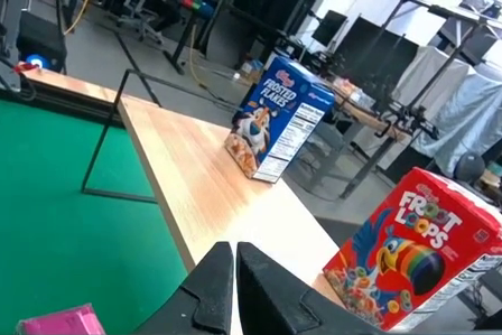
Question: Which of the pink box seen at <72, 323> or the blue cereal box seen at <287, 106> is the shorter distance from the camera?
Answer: the pink box

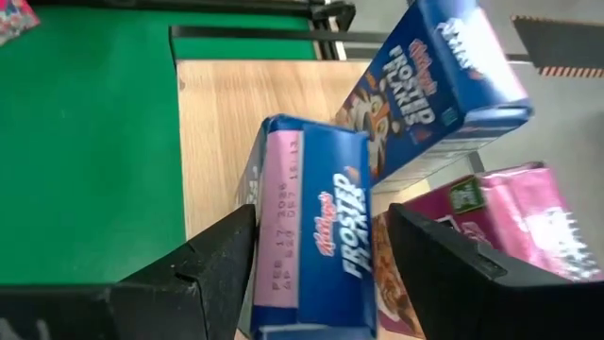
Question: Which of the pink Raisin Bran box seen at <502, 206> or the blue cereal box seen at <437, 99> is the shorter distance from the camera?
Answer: the pink Raisin Bran box

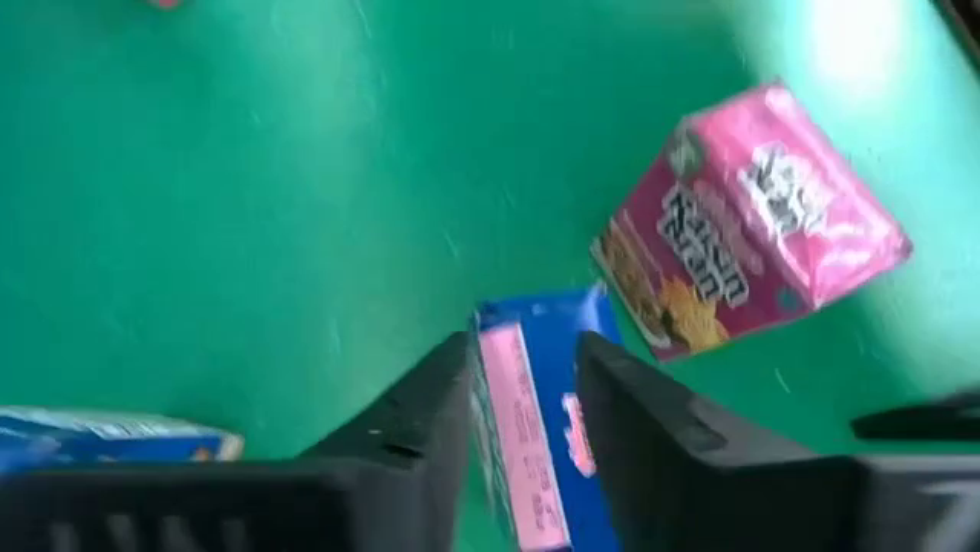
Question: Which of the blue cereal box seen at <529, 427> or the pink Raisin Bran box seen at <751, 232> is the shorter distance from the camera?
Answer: the blue cereal box

